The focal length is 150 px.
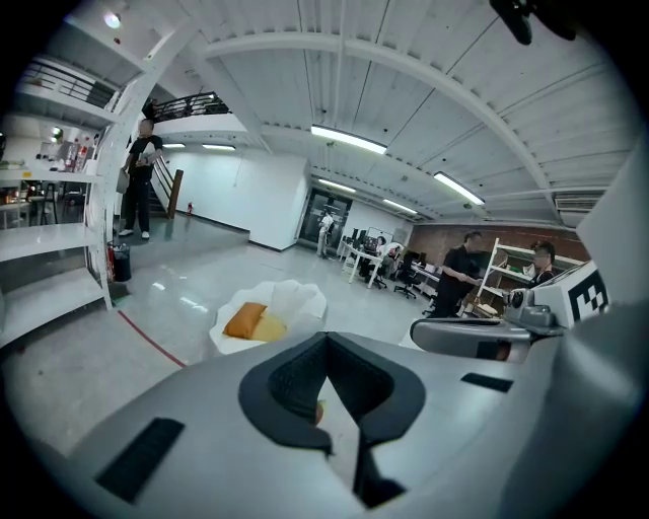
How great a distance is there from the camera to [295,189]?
3.964 m

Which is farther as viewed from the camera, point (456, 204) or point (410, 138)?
point (456, 204)

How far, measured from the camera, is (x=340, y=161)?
3.595 m

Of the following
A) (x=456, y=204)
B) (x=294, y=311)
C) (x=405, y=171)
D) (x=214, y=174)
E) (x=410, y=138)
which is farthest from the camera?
(x=214, y=174)

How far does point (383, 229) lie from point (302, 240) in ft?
9.090

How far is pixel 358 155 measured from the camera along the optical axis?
300.3 centimetres

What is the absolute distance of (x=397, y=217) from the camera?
4868 millimetres

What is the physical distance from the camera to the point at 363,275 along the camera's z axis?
397.9 centimetres

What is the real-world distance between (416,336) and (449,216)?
5927mm

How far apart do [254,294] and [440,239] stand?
5.635 meters

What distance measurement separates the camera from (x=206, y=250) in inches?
96.04

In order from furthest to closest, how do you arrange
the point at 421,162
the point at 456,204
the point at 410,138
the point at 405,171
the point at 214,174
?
the point at 214,174 → the point at 456,204 → the point at 405,171 → the point at 421,162 → the point at 410,138

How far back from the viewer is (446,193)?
298.7 centimetres

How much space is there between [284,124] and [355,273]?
3933 millimetres

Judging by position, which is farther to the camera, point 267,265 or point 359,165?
point 359,165

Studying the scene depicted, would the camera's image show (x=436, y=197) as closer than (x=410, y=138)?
No

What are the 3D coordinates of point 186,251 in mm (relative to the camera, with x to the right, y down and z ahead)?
(-2217, -105, 1944)

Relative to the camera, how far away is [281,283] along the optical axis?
1310 mm

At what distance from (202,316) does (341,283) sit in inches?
102.74

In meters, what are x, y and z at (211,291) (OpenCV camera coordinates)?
(-1.283, 0.375, 1.477)

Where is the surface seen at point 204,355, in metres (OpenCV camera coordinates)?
(-0.802, 0.647, 0.756)

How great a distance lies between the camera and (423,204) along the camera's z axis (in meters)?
4.421

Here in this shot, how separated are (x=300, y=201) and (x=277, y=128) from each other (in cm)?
225.1
